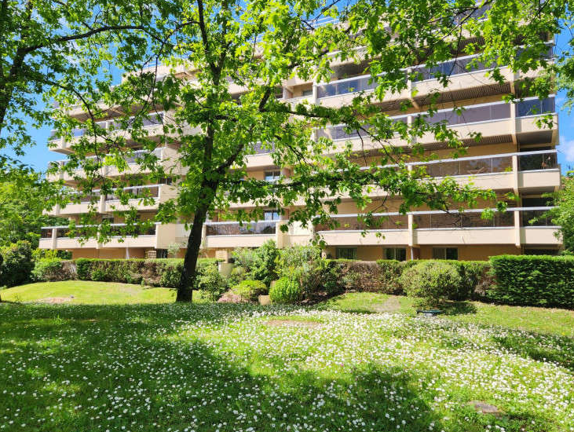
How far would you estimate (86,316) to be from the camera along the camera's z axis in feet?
34.4

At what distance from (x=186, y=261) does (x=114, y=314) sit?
3937mm

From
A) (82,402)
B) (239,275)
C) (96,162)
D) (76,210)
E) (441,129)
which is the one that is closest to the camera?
(82,402)

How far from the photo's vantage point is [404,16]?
796 centimetres

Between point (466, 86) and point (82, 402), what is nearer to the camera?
point (82, 402)

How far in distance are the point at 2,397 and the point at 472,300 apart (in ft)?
70.3

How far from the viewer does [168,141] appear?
1269cm

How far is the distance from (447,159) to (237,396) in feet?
81.2

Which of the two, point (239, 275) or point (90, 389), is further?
point (239, 275)

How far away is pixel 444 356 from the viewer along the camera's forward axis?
6712mm

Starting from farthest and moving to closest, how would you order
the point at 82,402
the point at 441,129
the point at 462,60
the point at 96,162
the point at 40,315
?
1. the point at 462,60
2. the point at 96,162
3. the point at 40,315
4. the point at 441,129
5. the point at 82,402

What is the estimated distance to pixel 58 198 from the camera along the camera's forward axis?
12988mm

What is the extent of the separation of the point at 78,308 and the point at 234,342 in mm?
7877

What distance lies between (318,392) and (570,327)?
16006 mm

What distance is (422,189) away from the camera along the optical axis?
8.69 m

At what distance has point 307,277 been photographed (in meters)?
21.6

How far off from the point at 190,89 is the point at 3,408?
23.6 ft

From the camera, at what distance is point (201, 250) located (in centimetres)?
3429

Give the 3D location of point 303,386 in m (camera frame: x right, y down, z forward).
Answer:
(0.26, 2.64, 5.37)

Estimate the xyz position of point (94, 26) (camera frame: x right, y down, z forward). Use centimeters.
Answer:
(-649, -643, 1182)

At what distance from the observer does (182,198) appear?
915 centimetres

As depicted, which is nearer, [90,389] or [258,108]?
[90,389]

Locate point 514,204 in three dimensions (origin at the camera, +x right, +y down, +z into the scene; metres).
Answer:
(16.85, -0.85, 24.95)
